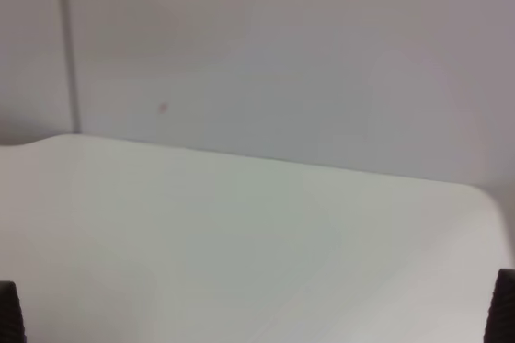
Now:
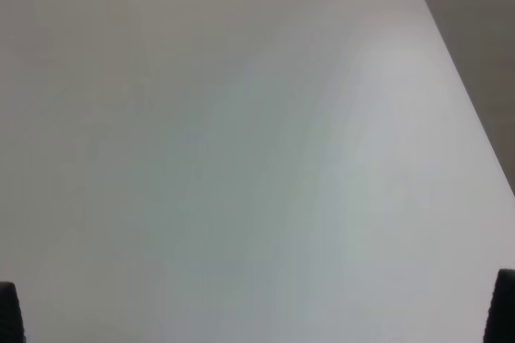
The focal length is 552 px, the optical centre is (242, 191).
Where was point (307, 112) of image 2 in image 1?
out of view
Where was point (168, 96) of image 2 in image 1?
out of view
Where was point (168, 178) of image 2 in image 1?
out of view
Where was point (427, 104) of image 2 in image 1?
out of view
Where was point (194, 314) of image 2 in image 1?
out of view
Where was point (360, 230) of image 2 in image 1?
out of view
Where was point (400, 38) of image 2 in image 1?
out of view
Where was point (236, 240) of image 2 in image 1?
out of view
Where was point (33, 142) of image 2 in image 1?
out of view
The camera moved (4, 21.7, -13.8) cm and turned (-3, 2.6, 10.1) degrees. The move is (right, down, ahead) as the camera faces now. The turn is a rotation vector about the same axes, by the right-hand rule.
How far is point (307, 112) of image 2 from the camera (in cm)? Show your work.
Match in image 1: out of view, so can't triangulate
Estimated depth ≈ 45.7 cm
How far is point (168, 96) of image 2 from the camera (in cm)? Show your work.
Match in image 1: out of view, so can't triangulate
Estimated depth ≈ 46.0 cm
